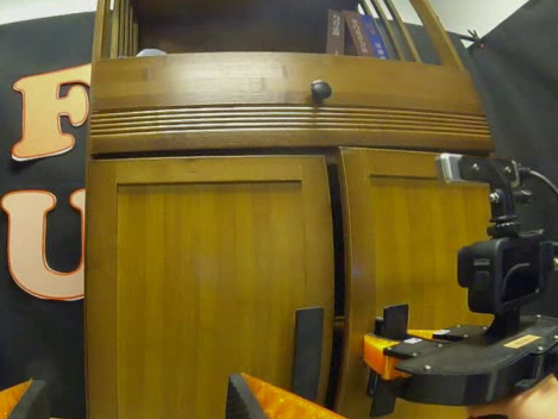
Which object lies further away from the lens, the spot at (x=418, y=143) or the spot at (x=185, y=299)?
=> the spot at (x=418, y=143)
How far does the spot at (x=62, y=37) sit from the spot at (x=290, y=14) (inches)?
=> roughly 27.9 in
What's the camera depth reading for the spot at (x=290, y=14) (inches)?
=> roughly 35.9 in
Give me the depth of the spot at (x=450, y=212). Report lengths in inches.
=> roughly 19.0 in
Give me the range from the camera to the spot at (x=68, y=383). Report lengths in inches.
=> roughly 31.0 in
